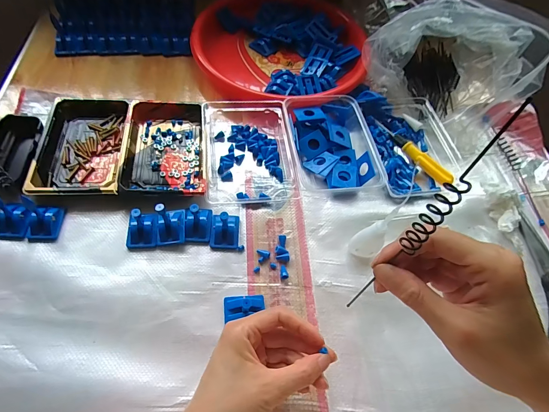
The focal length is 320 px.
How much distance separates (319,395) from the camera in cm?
31.7

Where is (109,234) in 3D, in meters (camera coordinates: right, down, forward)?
(-0.202, 0.034, 0.375)

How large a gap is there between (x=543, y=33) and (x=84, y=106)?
26.40 inches

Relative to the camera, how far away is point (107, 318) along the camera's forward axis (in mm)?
325

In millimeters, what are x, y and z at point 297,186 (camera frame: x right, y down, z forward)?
(30, -26, 438)

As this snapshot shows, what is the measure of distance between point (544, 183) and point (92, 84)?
711 mm

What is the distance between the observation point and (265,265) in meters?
0.380

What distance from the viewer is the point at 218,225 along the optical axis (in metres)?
0.378

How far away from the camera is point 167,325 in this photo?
0.328 m

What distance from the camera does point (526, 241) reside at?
43.9 cm

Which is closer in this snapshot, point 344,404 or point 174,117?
point 344,404

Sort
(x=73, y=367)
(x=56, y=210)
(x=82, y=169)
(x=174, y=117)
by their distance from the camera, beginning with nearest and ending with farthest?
1. (x=73, y=367)
2. (x=56, y=210)
3. (x=82, y=169)
4. (x=174, y=117)

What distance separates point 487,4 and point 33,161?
2.266ft

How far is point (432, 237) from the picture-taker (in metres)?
0.213

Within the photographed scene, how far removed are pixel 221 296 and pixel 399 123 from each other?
15.06 inches

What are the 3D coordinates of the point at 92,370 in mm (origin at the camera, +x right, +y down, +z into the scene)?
(-177, 158, 297)

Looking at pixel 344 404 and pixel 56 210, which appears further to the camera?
pixel 56 210

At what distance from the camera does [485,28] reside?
0.483m

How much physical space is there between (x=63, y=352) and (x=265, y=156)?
330 mm

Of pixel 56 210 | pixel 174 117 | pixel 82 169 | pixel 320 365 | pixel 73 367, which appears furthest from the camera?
pixel 174 117

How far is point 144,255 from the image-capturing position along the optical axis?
36.8cm

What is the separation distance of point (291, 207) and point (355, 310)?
0.145m

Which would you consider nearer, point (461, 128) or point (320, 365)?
point (320, 365)
